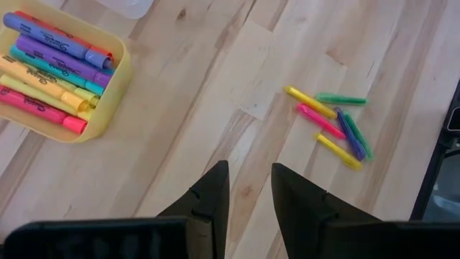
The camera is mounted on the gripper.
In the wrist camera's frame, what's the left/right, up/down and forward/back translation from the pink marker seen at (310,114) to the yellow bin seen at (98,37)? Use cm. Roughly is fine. 27 centimeters left, 9 centimeters up and 7 centimeters back
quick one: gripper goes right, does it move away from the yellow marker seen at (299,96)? nope
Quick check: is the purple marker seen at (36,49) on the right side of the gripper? nope
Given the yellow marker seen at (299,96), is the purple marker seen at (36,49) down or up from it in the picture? up
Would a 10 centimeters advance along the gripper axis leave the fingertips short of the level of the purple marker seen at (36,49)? yep
